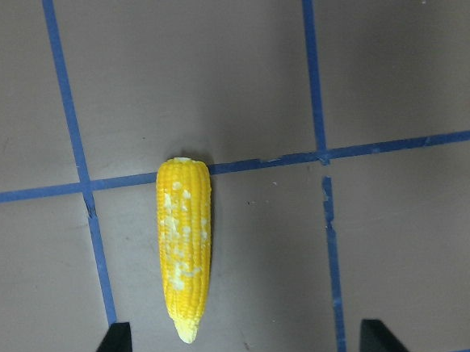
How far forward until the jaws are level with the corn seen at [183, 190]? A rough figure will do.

7 inches from the fingertips.

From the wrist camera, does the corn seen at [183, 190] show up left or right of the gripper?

Going by the photo, left.

